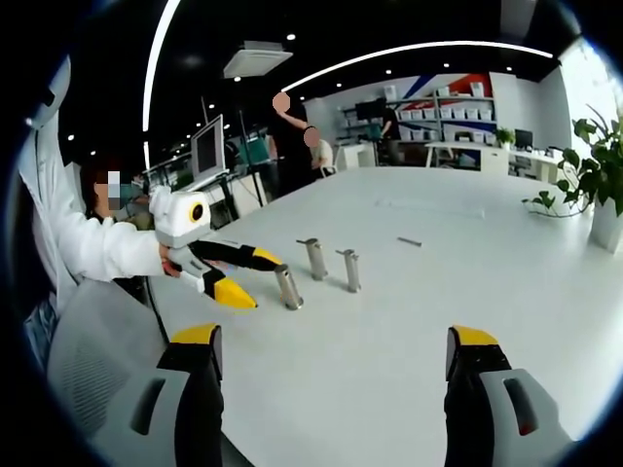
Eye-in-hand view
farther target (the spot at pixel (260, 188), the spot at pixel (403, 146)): spot at pixel (403, 146)
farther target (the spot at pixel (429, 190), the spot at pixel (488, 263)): spot at pixel (429, 190)
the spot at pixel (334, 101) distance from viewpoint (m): 5.06
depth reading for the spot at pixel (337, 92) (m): 4.92
